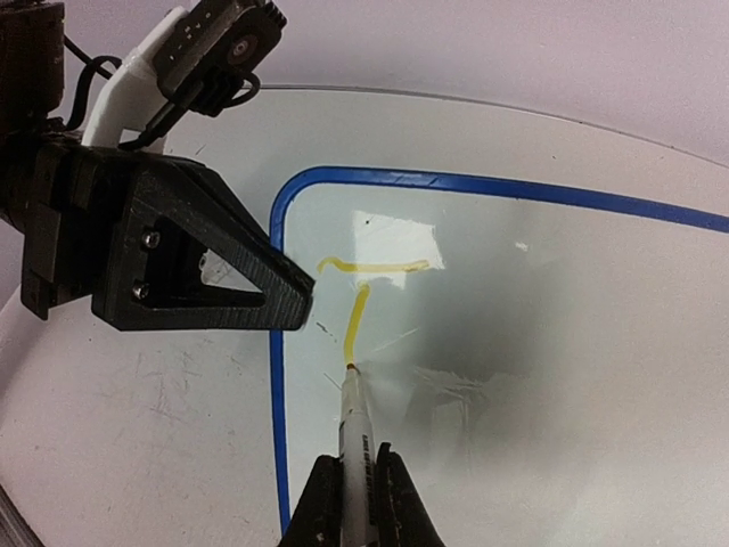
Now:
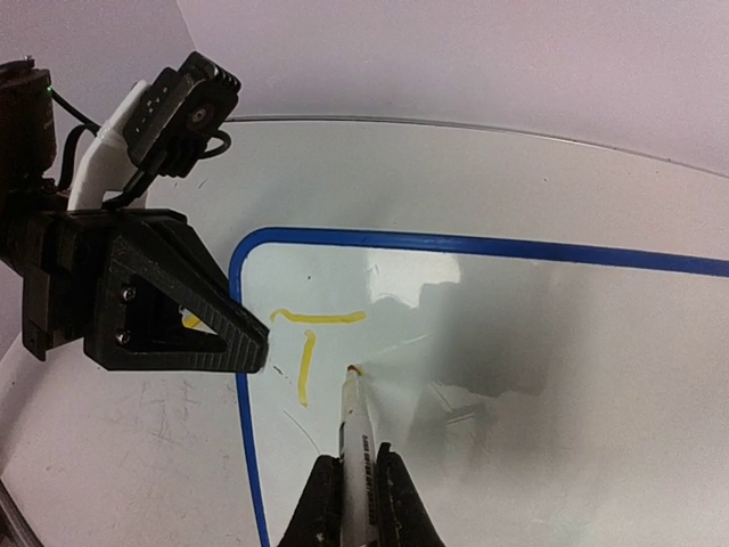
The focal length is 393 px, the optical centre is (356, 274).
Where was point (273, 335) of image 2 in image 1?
[319, 287]
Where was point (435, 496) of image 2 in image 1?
[484, 465]
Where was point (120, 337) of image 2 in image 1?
[137, 291]
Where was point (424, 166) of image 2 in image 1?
[431, 138]
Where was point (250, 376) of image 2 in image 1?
[286, 334]
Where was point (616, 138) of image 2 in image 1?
[621, 122]
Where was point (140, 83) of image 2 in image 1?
[176, 10]
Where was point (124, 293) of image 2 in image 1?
[147, 238]
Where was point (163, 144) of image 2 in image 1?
[198, 77]
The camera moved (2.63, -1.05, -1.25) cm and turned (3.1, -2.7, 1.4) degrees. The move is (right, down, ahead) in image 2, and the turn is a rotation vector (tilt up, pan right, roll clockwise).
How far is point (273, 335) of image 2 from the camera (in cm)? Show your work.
In image 1: (319, 287)
Lens distortion: small
With the camera's turn undone = (319, 287) rotated by (-3.1, 2.7, -1.4) degrees = (338, 309)
Parallax in x = 338 - 273 = 65 px
Pixels from centre = 338 - 356 = -18 px
Depth = (focal length * move right - pixels from centre * move ahead) / parallax = (393 * 2.63 - (-18) * (-1.25)) / 65 = (1033.59 - 22.5) / 65 = 1011.09 / 65 = 15.6 cm
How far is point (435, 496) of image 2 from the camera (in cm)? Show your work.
In image 1: (484, 465)
Lens distortion: too large to triangulate
Estimated depth: about 14.5 cm
